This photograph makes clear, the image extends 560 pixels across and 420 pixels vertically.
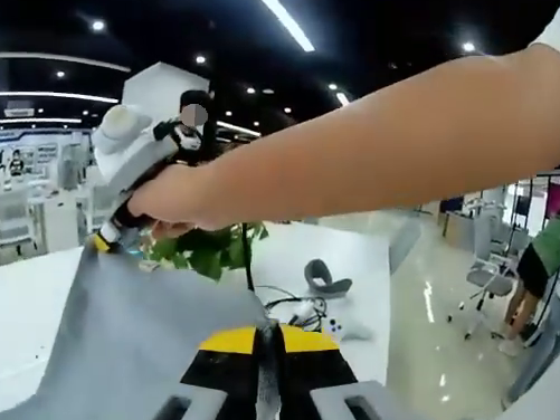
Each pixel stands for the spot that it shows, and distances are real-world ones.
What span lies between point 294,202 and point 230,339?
0.09m

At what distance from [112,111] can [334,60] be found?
3.67 metres

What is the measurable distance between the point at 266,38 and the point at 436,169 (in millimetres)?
3322

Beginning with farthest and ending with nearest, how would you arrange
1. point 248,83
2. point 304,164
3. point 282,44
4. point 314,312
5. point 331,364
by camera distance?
point 248,83 → point 282,44 → point 314,312 → point 304,164 → point 331,364

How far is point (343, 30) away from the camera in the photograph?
2.25 m

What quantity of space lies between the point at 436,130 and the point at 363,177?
5.0cm

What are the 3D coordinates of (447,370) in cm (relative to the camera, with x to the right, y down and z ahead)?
(140.1, 130.6, 124.6)

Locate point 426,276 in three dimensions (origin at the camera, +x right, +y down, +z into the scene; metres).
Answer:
(2.260, 0.998, 3.048)

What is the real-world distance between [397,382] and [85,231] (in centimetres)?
336.0

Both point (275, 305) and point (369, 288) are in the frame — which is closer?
point (275, 305)

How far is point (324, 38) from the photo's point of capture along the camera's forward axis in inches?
97.04

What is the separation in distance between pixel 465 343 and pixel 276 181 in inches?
103.38

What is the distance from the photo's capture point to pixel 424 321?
1979 millimetres

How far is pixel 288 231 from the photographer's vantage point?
5.042 feet

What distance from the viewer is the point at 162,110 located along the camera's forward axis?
278.2 centimetres

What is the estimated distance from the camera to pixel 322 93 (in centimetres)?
413.8

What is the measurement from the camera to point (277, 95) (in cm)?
431.8

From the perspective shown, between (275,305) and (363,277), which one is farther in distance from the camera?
(363,277)

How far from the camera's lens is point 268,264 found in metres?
0.95

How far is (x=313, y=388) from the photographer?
5.9 cm

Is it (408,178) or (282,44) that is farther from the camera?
(282,44)

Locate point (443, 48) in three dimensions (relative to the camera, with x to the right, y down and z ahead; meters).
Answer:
(2.184, -2.212, 2.050)

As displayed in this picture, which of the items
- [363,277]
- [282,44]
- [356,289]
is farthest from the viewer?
[282,44]
